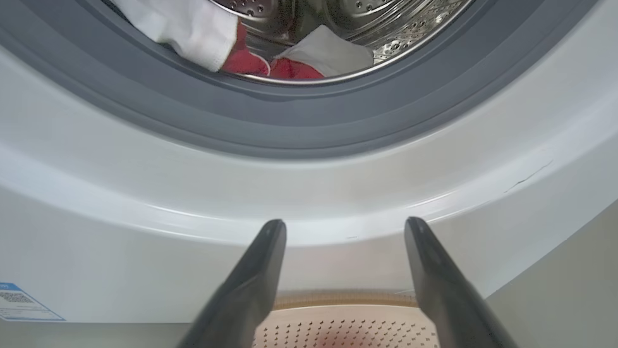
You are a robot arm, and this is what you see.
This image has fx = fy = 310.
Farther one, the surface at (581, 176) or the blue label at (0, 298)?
The blue label at (0, 298)
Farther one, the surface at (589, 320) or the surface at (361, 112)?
The surface at (589, 320)
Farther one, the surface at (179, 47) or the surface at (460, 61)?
The surface at (179, 47)
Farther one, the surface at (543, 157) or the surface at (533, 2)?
The surface at (543, 157)
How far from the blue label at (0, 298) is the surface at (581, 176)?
0.558 m
